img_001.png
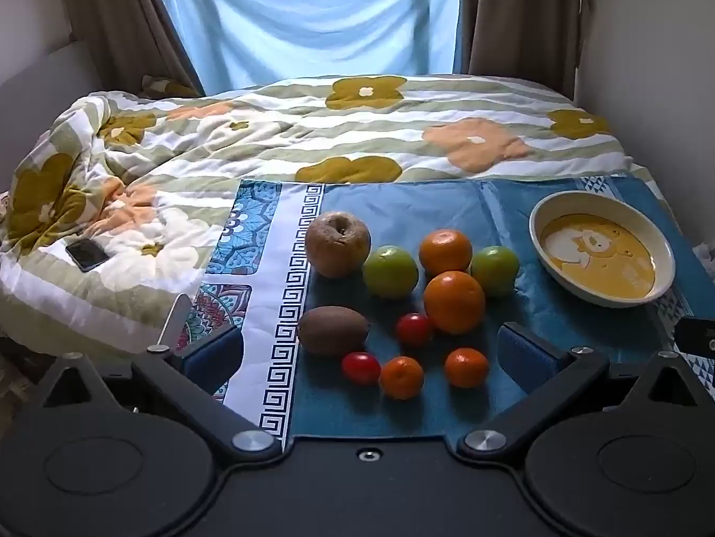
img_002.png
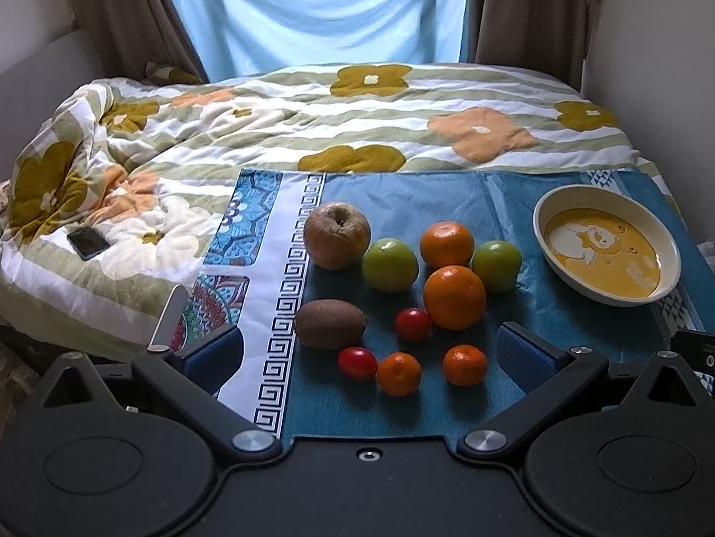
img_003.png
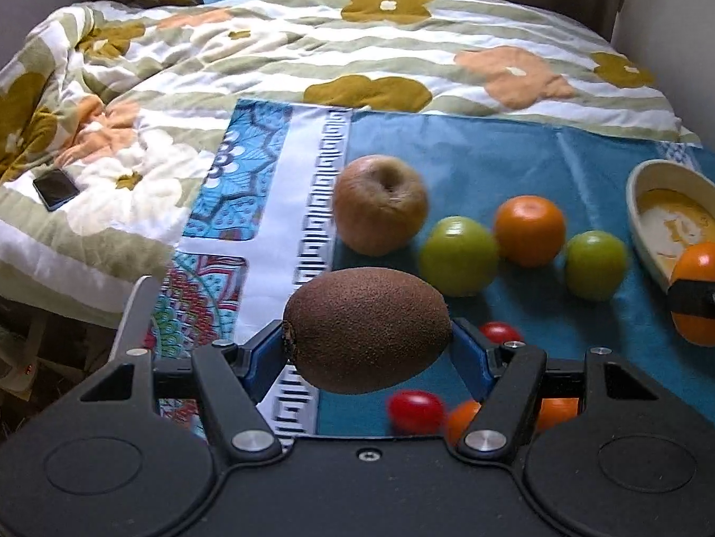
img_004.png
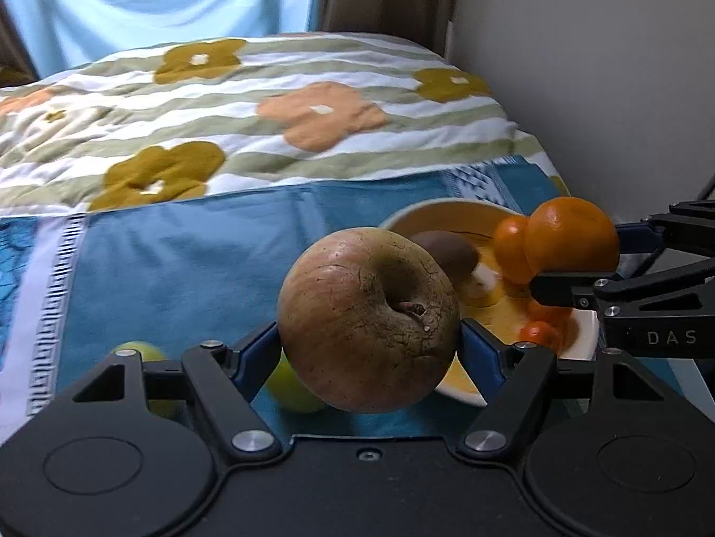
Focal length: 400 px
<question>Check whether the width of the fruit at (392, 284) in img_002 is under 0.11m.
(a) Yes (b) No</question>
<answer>(a) Yes</answer>
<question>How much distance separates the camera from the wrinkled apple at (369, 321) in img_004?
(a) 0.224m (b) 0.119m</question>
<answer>(b) 0.119m</answer>
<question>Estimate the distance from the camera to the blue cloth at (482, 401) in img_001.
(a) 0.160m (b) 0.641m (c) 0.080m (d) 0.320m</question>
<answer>(d) 0.320m</answer>
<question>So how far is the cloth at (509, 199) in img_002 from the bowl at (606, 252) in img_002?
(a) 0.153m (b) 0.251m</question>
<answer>(a) 0.153m</answer>
